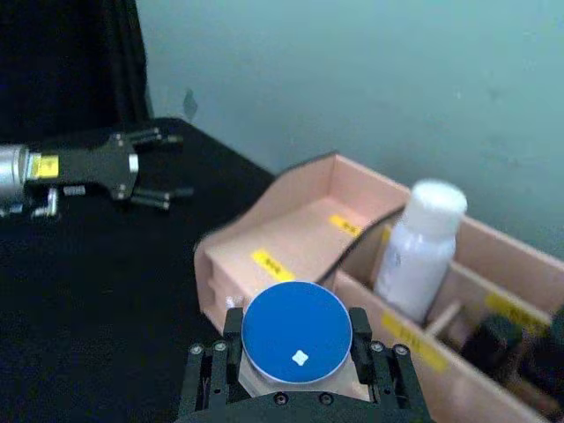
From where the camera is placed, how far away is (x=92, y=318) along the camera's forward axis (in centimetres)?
35.6

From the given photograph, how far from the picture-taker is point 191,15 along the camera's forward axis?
66.5 centimetres

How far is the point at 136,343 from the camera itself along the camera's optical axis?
1.101 feet

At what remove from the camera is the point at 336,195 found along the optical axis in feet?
1.350

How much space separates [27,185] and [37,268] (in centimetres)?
15.0

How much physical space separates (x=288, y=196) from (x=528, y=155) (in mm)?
236

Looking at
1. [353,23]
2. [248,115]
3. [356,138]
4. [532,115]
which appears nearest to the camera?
[532,115]

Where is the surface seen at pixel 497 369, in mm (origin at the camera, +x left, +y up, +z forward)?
(-145, -105, 228)

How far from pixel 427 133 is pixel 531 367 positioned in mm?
267

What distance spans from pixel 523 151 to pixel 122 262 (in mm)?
456

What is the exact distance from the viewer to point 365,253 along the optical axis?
30.2 cm

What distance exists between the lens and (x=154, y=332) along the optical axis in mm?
347

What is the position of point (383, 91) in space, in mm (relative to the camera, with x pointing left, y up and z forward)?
(-127, 147, 421)

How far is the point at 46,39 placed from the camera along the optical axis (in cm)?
73.9

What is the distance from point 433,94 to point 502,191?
0.415 ft

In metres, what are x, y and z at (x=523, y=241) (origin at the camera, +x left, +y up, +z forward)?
(-0.255, -0.031, 0.360)

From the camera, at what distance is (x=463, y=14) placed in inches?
12.97

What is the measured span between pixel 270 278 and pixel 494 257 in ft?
0.623

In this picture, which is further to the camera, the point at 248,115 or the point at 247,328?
the point at 248,115

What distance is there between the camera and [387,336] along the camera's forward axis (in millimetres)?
258

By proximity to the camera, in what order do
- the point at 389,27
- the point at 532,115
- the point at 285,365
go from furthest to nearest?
the point at 389,27
the point at 532,115
the point at 285,365

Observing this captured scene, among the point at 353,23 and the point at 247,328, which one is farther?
the point at 353,23

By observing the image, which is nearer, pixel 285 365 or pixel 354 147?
pixel 285 365
